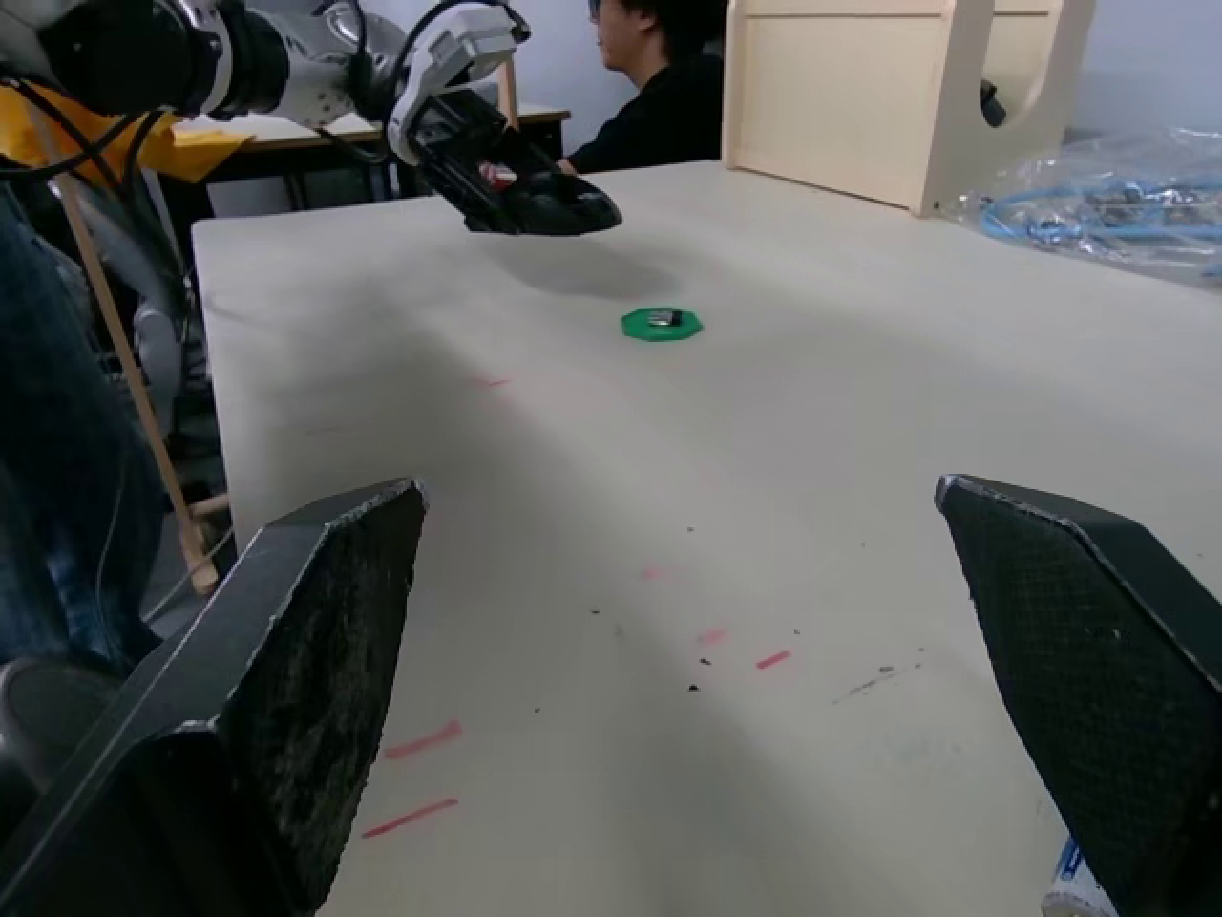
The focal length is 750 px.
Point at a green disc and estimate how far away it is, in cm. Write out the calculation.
Pixel: (659, 323)
Edges: (621, 324), (701, 324)
Size in the image = 701 - 621 = 80 px
True size ~ 4.8 cm
Distance = focal length * true size / size in the image = 750 * 4.8 / 80 = 45.0 cm
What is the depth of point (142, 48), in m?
0.357
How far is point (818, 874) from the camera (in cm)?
16.2
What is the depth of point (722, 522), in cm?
28.0
